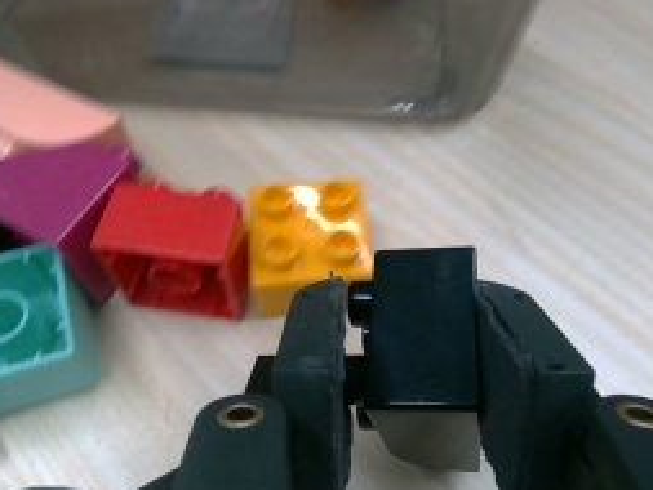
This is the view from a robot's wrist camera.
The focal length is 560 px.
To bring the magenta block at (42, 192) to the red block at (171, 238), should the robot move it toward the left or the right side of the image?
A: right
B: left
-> A
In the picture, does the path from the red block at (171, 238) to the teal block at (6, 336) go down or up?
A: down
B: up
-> A
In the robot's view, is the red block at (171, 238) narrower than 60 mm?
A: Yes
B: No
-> A
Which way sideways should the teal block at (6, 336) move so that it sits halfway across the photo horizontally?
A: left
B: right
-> B
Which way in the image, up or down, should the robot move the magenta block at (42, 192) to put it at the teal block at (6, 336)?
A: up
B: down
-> B
